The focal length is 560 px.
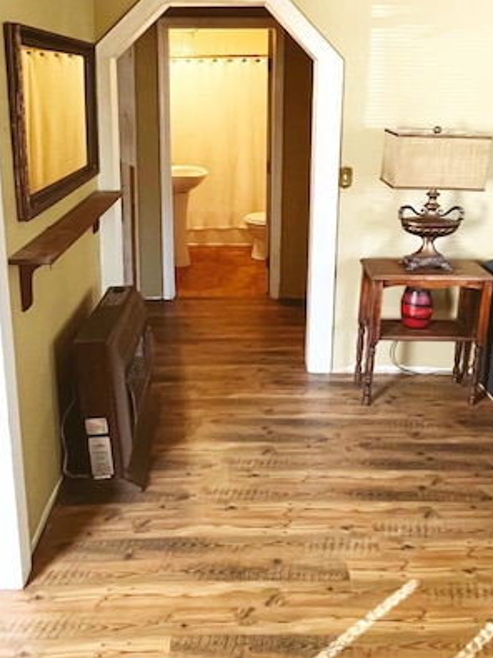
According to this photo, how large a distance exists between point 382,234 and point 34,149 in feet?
6.32

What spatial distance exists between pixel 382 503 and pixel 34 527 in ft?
4.25

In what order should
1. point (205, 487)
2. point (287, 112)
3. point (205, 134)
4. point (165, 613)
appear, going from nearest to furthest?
1. point (165, 613)
2. point (205, 487)
3. point (287, 112)
4. point (205, 134)

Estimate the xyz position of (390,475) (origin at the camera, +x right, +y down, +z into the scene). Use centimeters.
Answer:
(60, 57, 254)

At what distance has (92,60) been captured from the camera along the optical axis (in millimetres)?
2559

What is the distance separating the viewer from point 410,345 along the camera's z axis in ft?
10.9

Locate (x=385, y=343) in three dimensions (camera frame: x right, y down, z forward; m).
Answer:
(0.79, 0.04, 3.32)

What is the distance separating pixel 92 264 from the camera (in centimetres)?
284

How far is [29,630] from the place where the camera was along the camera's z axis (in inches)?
73.7

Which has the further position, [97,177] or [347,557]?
[97,177]

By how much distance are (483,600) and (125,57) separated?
359 centimetres

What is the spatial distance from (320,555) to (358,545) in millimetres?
150

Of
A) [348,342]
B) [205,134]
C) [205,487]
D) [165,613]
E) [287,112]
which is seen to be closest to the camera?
[165,613]

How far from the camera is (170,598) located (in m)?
1.98

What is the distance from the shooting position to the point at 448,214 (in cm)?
298

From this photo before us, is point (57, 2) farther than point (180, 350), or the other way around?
point (180, 350)

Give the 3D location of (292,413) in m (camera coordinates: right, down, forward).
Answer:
(0.22, 0.38, 2.96)

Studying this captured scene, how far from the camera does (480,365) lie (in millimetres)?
2996

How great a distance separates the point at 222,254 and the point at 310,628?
429cm

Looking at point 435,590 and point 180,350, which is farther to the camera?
point 180,350

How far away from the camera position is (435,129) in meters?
2.65

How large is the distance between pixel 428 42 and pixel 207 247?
12.2 feet

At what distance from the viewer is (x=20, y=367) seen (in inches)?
73.6
